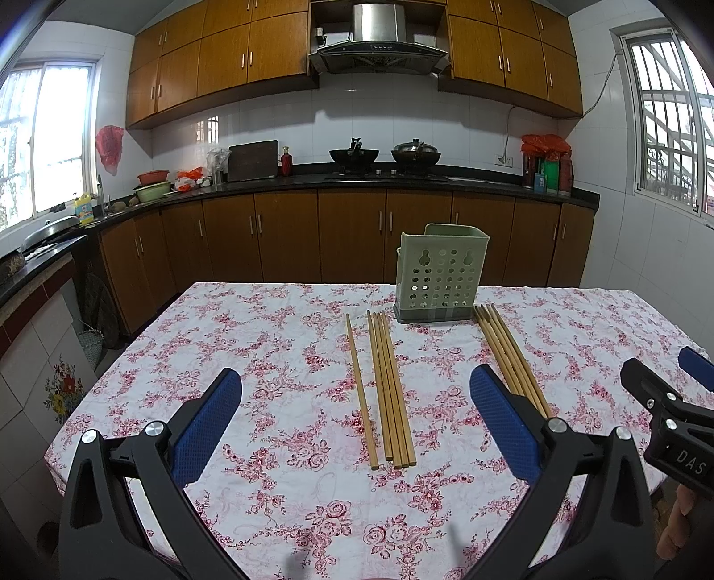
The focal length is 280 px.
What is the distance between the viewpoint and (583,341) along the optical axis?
1.132 feet

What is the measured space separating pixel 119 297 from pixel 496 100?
289.9cm

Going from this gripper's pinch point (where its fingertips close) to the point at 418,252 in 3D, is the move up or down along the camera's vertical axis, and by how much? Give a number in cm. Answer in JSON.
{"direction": "up", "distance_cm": 8.6}

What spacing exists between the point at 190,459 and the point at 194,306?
470 mm

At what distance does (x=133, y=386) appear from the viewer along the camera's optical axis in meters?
0.260

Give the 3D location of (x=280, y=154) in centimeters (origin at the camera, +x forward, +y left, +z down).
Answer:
(184.0, 57.0, -102.0)

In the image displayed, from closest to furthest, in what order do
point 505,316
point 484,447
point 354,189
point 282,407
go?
point 484,447 < point 282,407 < point 505,316 < point 354,189

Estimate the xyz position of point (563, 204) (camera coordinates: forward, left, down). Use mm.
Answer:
(1344, -1347, -551)

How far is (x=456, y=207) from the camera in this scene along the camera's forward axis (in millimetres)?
1432

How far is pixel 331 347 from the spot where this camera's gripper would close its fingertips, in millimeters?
242

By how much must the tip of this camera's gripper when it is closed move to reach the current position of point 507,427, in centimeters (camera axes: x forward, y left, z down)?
(-5.5, -5.2, 1.2)

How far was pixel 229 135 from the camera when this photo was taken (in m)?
1.771

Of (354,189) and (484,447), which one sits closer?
(484,447)

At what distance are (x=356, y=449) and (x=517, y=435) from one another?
0.638 ft

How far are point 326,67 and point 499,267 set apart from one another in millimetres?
1775

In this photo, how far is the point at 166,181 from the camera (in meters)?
1.752

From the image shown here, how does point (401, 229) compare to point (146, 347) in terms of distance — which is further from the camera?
point (401, 229)

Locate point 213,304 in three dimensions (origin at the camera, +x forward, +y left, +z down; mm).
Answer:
(465, 264, 28)

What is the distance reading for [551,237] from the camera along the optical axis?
1.449m

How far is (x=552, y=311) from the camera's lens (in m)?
0.441

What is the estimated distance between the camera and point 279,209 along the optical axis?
1.473 metres

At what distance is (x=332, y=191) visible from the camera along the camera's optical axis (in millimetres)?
1424

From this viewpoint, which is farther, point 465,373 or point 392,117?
point 392,117

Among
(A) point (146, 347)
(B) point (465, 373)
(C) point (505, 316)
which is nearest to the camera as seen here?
(B) point (465, 373)

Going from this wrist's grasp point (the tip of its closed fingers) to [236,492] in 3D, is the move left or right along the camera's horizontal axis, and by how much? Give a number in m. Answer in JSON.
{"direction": "left", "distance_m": 0.103}

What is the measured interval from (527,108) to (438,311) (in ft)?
7.275

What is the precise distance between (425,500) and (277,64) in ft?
6.506
